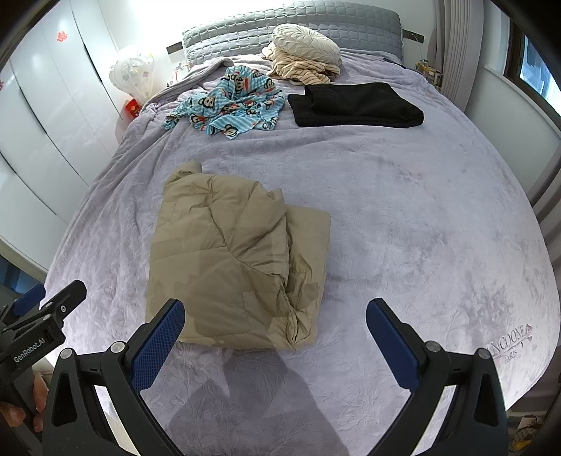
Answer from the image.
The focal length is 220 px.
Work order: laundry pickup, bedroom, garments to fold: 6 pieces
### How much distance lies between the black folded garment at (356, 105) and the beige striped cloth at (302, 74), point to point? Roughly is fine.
34 centimeters

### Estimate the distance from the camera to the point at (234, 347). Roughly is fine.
27 centimeters

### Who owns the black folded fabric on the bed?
I can't tell from the photo.

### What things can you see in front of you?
I can see a bed with a grey sheet and padded headboard, a khaki folded garment, a black folded garment, a blue printed cloth, a bundle of cream and beige fabric, a balloon, curtains and my gripper.

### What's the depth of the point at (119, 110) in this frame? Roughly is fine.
143 centimeters

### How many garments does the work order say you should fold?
6 pieces

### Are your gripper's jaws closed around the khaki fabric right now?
No, they aren't.

